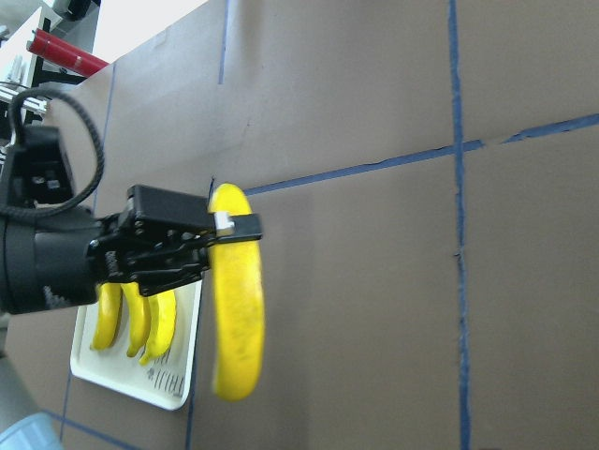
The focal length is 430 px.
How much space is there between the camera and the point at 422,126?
0.485 metres

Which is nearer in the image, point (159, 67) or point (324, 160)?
point (324, 160)

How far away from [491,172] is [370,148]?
14.8 cm

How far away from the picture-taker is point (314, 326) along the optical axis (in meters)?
0.525

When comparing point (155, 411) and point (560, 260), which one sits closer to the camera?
point (560, 260)

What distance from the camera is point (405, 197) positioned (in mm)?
481

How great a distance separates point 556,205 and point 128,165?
783mm

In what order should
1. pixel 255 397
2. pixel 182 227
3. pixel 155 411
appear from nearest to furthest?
pixel 182 227, pixel 255 397, pixel 155 411

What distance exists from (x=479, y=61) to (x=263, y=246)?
1.145 ft

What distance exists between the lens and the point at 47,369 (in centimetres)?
95.6

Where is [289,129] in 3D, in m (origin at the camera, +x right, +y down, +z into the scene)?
(-0.016, -0.134, 0.618)

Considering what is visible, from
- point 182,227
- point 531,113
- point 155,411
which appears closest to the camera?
point 182,227

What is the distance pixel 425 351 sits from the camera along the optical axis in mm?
435

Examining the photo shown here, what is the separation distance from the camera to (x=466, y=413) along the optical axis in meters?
0.399

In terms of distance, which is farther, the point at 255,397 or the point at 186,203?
the point at 255,397

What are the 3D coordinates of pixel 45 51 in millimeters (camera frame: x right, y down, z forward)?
(-660, -445, 1114)

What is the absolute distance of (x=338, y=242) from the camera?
528 millimetres

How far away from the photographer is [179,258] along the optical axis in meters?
0.365

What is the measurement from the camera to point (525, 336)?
381 mm

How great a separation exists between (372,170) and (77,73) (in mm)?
1057

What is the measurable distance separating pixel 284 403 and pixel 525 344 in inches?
11.35

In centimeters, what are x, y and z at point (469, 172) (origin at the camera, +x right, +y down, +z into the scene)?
(17.2, -5.2, 44.1)

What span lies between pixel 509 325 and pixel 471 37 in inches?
11.98
